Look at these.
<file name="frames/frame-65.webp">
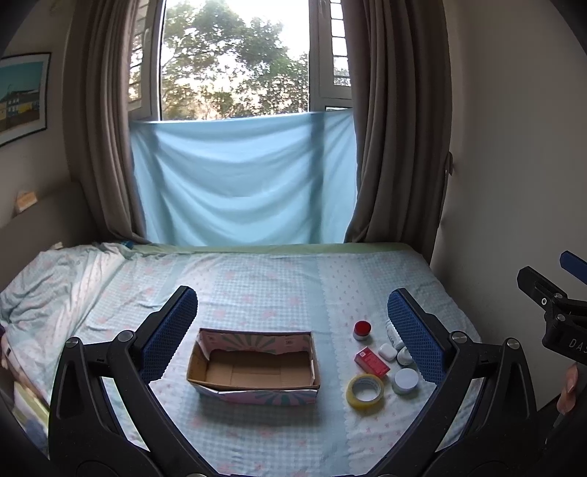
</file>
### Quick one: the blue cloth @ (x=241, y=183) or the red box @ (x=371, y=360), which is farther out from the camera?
the blue cloth

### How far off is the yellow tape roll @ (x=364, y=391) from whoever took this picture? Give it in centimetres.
around 46.0 centimeters

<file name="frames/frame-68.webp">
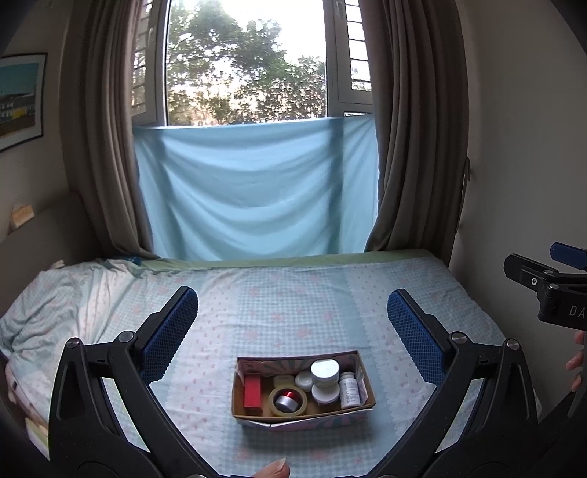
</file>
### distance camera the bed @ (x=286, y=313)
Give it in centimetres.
around 74.9 centimeters

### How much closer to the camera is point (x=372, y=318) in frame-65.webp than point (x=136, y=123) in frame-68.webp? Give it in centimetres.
23.6 centimeters

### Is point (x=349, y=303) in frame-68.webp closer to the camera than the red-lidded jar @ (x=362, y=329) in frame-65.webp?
no

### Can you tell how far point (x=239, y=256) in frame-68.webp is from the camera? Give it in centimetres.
around 127.6 centimeters

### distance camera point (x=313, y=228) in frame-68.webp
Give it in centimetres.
around 123.1 centimeters

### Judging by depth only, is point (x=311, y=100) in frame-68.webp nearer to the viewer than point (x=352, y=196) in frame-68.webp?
yes

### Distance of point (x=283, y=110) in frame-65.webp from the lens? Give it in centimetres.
around 105.8 centimeters

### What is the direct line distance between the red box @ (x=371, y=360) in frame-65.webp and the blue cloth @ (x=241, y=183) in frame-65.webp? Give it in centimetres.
around 101.7 centimeters

